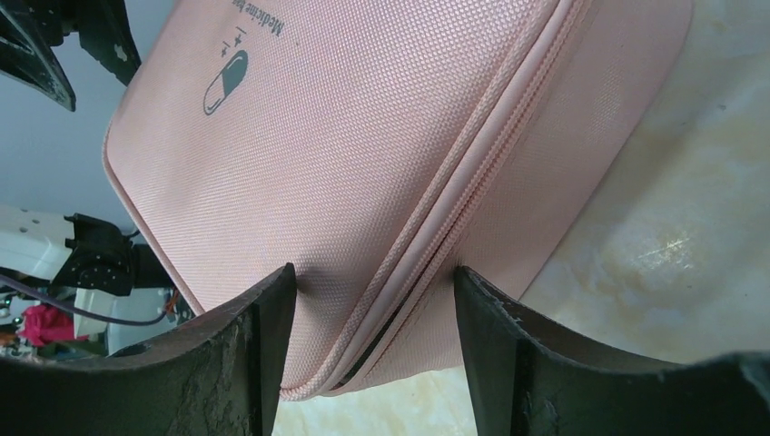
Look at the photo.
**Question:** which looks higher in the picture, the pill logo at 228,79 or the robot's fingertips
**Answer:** the pill logo at 228,79

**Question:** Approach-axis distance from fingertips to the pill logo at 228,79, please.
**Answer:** approximately 9.1 cm

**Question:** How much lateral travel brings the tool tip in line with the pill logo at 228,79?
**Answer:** left 7.1 cm

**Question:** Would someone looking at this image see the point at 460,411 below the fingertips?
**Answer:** yes

